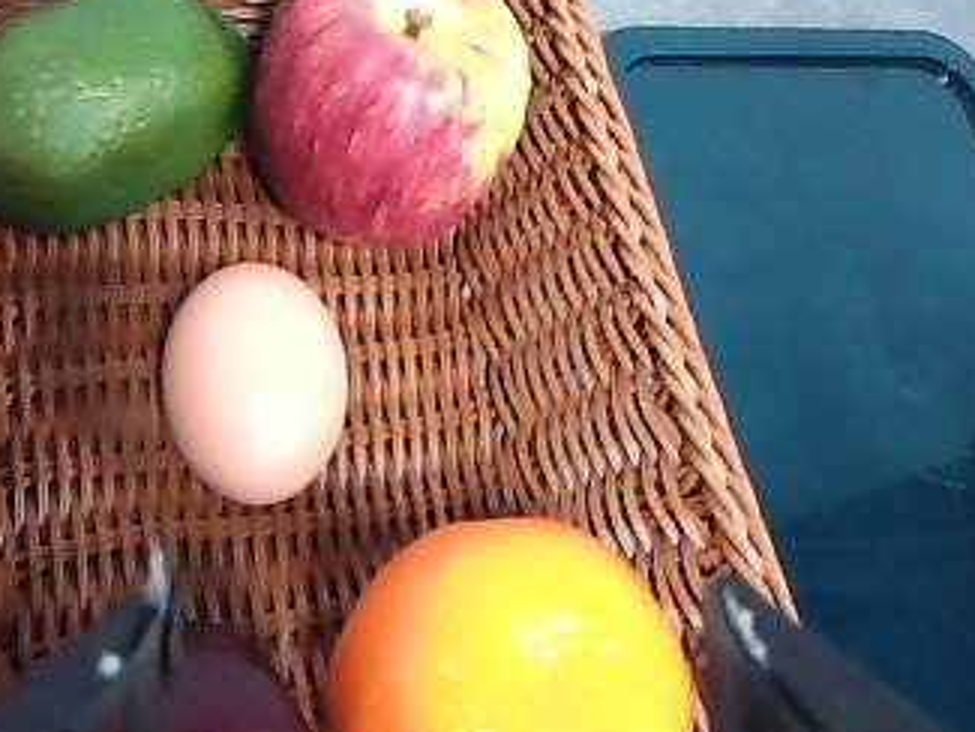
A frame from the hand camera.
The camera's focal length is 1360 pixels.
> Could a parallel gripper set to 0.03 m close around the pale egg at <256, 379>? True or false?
False
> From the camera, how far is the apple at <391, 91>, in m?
Looks like 0.328 m.
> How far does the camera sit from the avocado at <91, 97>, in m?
Approximately 0.319 m.
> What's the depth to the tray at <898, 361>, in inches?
About 17.2 in from the camera.
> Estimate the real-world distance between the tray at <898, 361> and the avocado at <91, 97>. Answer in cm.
26.5 cm
